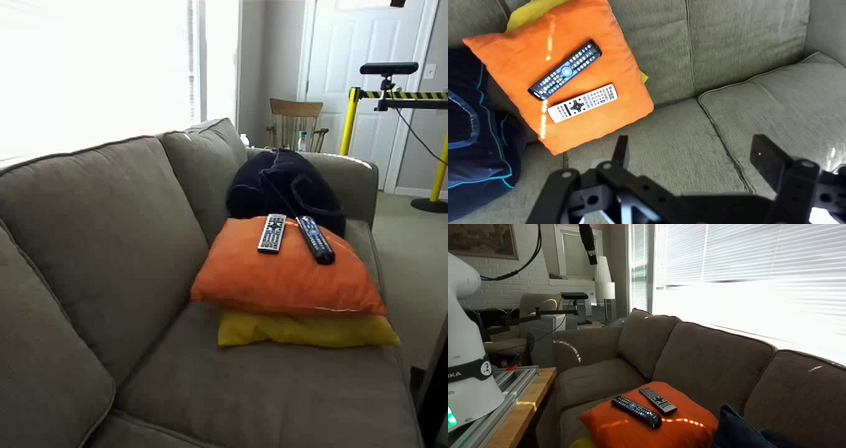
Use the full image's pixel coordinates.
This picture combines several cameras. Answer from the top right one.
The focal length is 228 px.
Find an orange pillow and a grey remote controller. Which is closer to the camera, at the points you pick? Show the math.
Orange pillow: at (622, 109), depth ~ 71.3 cm
Grey remote controller: at (582, 103), depth ~ 64.2 cm
Compare the depths: 64.2 < 71.3
Answer: grey remote controller
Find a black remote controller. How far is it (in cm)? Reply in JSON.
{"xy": [564, 71], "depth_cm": 58.7}
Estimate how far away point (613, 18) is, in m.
0.615
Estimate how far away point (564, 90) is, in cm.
62.6
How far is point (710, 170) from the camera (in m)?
0.723
